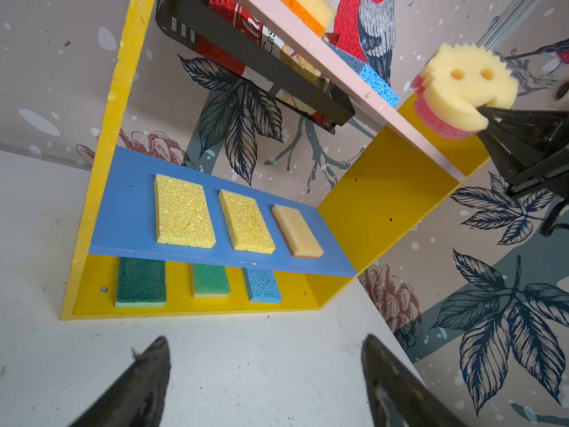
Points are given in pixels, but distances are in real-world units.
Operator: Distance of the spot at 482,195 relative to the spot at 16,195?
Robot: My estimate is 40.5 inches.
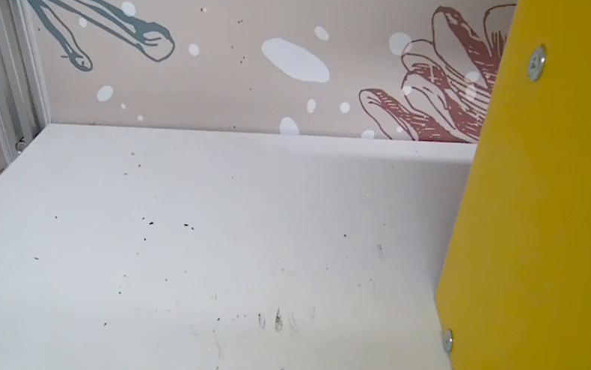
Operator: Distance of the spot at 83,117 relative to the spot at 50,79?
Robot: My estimate is 1.8 inches.
